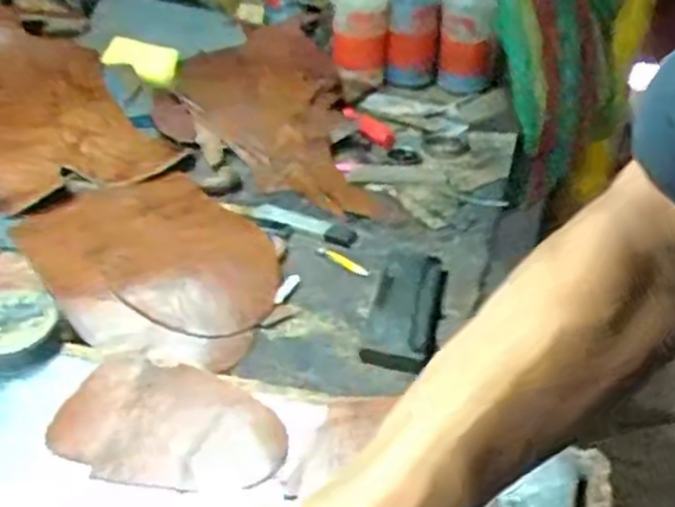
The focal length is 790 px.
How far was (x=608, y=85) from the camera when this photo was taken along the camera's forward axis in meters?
1.15

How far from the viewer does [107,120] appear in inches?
38.20

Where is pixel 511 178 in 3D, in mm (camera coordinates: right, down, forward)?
(200, -86, 909)

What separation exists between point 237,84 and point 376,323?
503 mm

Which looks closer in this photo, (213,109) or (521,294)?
(521,294)

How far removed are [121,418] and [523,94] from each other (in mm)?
715

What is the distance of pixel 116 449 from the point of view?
0.52 meters

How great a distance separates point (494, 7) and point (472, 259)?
0.43 m

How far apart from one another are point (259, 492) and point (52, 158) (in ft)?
1.80

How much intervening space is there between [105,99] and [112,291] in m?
0.42

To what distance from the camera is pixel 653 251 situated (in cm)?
34.4

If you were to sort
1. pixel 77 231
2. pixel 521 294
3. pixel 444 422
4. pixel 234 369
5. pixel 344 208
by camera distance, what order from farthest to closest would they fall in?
1. pixel 344 208
2. pixel 77 231
3. pixel 234 369
4. pixel 521 294
5. pixel 444 422

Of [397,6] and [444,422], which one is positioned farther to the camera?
[397,6]

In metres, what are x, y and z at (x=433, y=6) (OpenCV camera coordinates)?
(0.132, -0.340, 1.088)

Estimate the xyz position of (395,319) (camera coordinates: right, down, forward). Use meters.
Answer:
(0.049, 0.055, 0.656)

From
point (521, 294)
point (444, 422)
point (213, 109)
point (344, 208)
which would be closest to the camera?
point (444, 422)

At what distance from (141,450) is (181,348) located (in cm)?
12.3

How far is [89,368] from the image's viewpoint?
583mm

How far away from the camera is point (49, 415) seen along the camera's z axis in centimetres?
54.7

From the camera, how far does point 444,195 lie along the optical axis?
0.88 meters

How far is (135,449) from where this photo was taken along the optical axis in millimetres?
518

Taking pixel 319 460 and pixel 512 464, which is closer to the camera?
pixel 512 464

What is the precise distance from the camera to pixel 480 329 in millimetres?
364
